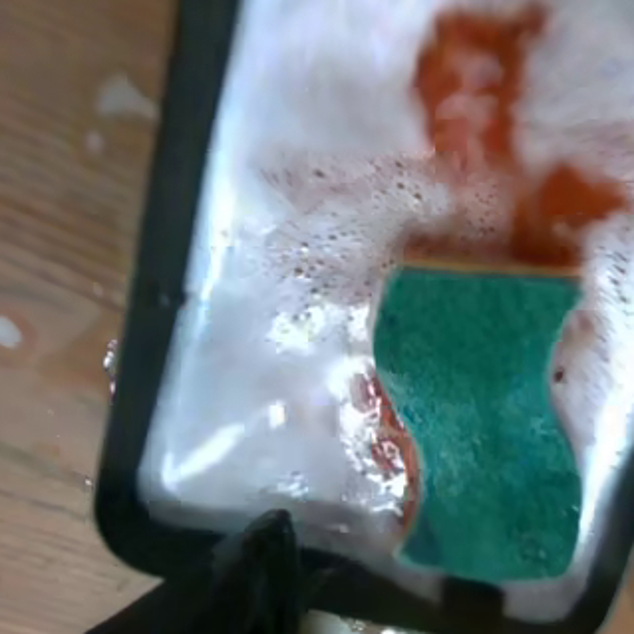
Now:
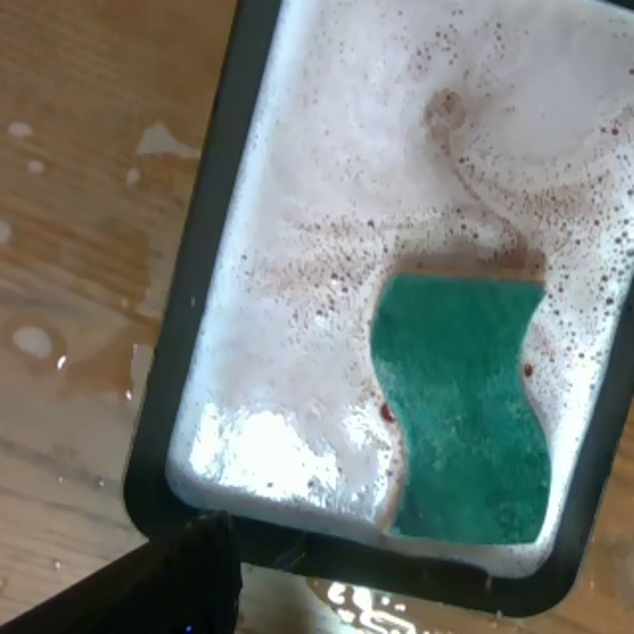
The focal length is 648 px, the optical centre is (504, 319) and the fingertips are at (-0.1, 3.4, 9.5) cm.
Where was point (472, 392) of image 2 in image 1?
[492, 409]
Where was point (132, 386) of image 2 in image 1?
[109, 382]
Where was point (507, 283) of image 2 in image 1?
[536, 280]
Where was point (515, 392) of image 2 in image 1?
[542, 406]
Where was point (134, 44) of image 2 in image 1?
out of view
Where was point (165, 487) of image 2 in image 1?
[137, 502]
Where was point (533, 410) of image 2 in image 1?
[562, 424]
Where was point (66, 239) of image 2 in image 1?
[25, 216]
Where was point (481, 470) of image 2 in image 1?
[502, 496]
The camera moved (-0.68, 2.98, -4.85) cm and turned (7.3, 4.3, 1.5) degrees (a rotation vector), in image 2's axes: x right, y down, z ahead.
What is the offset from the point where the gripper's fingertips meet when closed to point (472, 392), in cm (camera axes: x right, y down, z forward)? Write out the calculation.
Match in image 1: (492, 409)
Lens distortion: small
Corrected for the turn = (492, 409) rotated by (-7.3, -4.3, -1.5) degrees = (446, 497)
Disparity in y = 497 - 392 = 105 px
Pixels from centre = 497 - 319 = 178 px
Depth = (focal length * move down - pixels from centre * move ahead) / disparity = (648 * 2.98 - 178 * (-4.85)) / 105 = (1931.04 - (-863.3)) / 105 = 2794.34 / 105 = 26.6 cm
Right of the camera = (x - centre x) * depth / focal length = (472 - 504) * 26.6 / 648 = -1.3 cm
Down from the camera = (y - centre y) * depth / focal length = (392 - 319) * 26.6 / 648 = 3.0 cm
Offset = (right, down, depth) - fingertips = (-1.3, 3.0, 26.6) - (-0.1, 3.4, 9.5) = (-1.2, -0.4, 17.1) cm
Is that point where the fingertips would close? no
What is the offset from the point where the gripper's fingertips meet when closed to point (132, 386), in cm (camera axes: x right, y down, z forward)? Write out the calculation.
Match in image 1: (109, 382)
Lens distortion: small
Corrected for the turn = (109, 382) rotated by (-7.3, -4.3, -1.5) degrees = (32, 484)
Disparity in x = 32 - 132 = -100 px
Pixels from centre = 32 - 504 = -472 px
Depth = (focal length * move right - pixels from centre * move ahead) / disparity = (648 * (-0.68) - (-472) * (-4.85)) / (-100) = (-440.64 - 2289.2) / (-100) = -2729.84 / (-100) = 27.3 cm
Right of the camera = (x - centre x) * depth / focal length = (132 - 504) * 27.3 / 648 = -15.7 cm
Down from the camera = (y - centre y) * depth / focal length = (386 - 319) * 27.3 / 648 = 2.8 cm
Offset = (right, down, depth) - fingertips = (-15.7, 2.8, 27.3) - (-0.1, 3.4, 9.5) = (-15.6, -0.6, 17.8) cm
Is that point where the fingertips would close? no
